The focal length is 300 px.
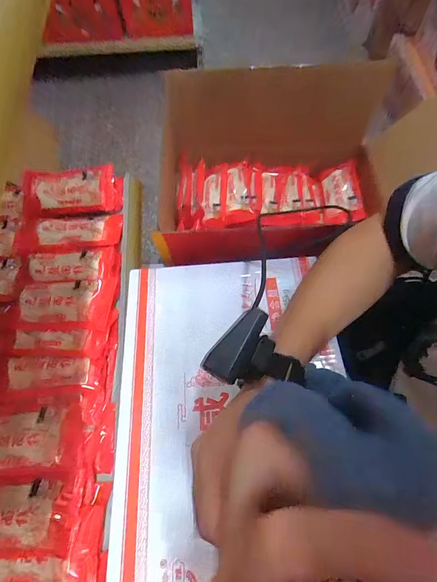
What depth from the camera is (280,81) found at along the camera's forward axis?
0.50 meters

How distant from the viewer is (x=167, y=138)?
69.1 centimetres

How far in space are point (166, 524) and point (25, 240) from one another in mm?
479

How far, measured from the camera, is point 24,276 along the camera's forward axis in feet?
1.54

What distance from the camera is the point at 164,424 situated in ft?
1.12

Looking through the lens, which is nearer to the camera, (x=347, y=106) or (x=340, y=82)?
(x=340, y=82)

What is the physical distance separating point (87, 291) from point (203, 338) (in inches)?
7.39

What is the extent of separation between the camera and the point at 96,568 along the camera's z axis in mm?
330

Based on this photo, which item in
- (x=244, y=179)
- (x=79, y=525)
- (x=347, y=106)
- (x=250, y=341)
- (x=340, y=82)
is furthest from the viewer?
(x=244, y=179)

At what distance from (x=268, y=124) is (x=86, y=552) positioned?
731 millimetres

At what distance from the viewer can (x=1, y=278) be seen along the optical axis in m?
0.49

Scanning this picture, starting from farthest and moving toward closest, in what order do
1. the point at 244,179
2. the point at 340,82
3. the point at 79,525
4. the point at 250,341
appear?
the point at 244,179 > the point at 340,82 > the point at 79,525 > the point at 250,341

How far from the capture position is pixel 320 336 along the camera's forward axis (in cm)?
30.0

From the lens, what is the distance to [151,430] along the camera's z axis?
1.117ft

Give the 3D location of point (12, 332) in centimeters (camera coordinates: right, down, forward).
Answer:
(-29.5, 6.0, 42.4)

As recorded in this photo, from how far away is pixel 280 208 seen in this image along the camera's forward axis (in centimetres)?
67.4

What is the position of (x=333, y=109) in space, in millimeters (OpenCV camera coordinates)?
(225, -356, 580)

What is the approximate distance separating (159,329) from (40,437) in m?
0.19

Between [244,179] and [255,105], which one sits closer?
[255,105]

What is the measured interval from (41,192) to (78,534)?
517mm

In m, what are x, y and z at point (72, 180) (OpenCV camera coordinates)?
(-0.263, -0.198, 0.531)

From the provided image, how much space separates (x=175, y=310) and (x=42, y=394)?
0.665 feet

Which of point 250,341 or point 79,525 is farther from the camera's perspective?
point 79,525
